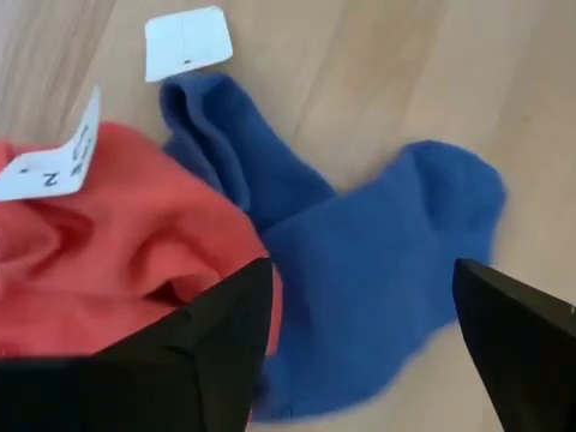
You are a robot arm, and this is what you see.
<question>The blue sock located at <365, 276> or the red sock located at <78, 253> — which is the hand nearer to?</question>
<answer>That's the blue sock.</answer>
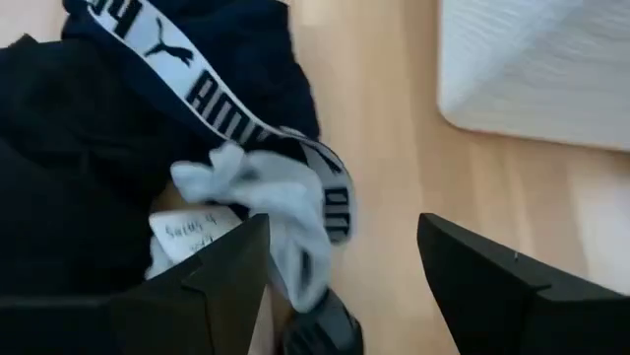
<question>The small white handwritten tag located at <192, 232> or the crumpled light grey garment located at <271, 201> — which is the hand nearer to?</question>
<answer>That's the crumpled light grey garment.</answer>
